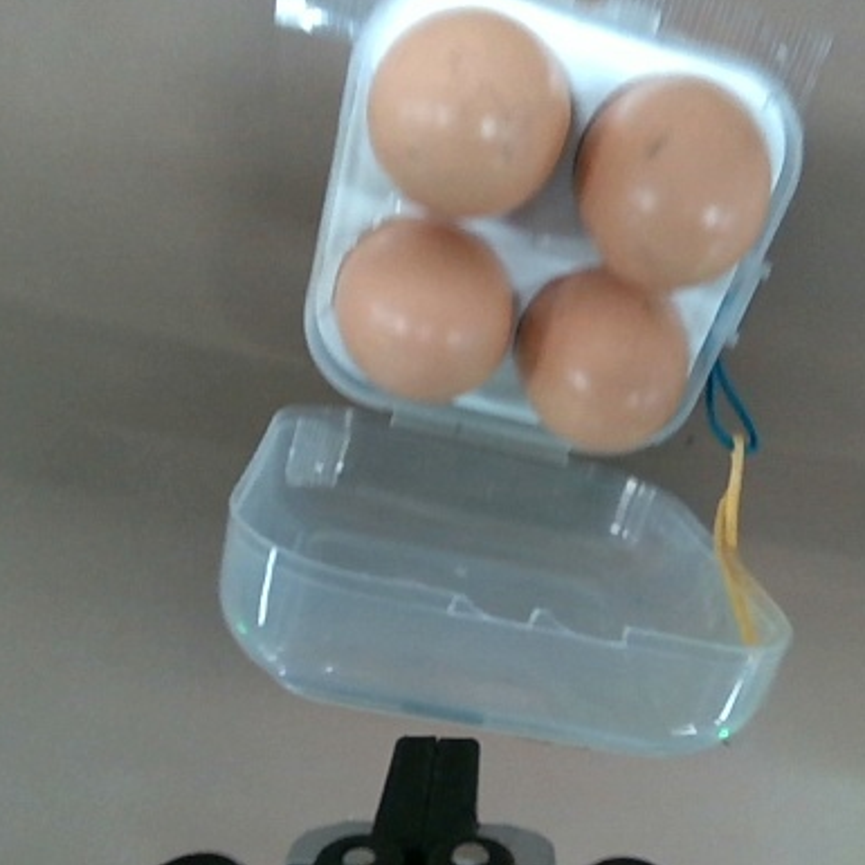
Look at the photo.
The estimated width of the orange-brown egg is 4.2 centimetres.
In this photo, of the box and the orange-brown egg, the one closer to the camera is the orange-brown egg.
